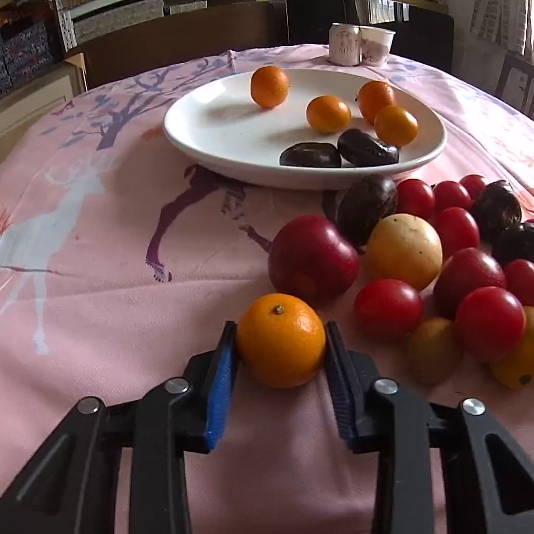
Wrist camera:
Question: Tell me how wide the orange at (280, 333) is. Use cm. Just the number.
Answer: 3.2

Question: What's the depth of the white plate in this frame? Use cm. Just the number.
Answer: 26.9

Question: The tangerine at (328, 115) and the orange at (280, 333): which of them is farther from the lens?
Answer: tangerine

